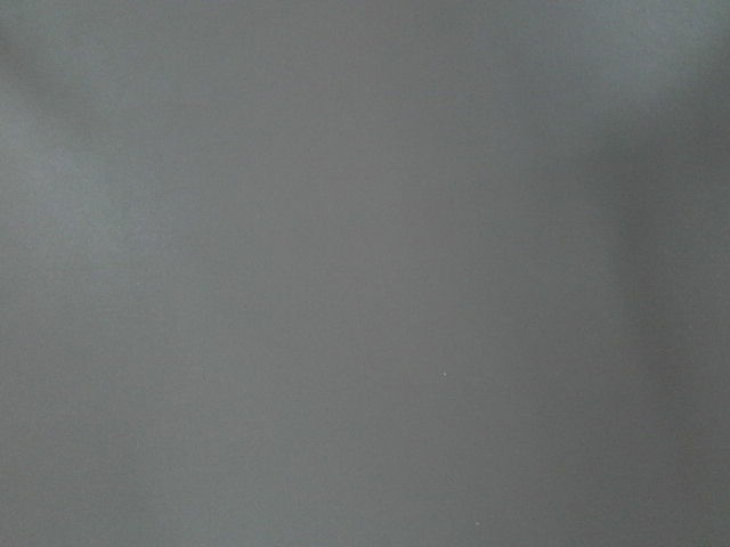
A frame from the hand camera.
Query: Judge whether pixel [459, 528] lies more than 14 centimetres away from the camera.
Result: Yes
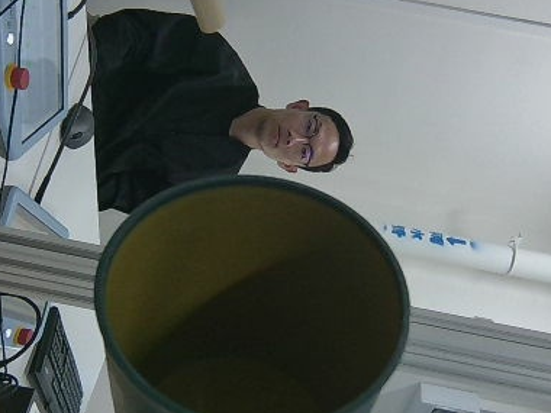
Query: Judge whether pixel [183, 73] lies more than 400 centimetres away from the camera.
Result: No
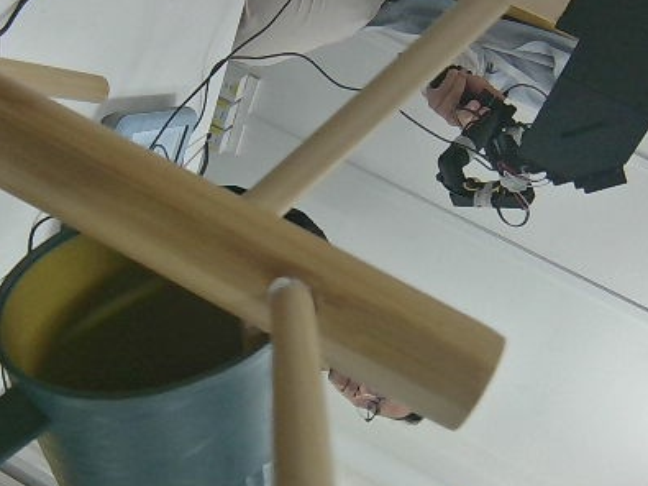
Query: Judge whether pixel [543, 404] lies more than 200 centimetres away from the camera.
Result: Yes
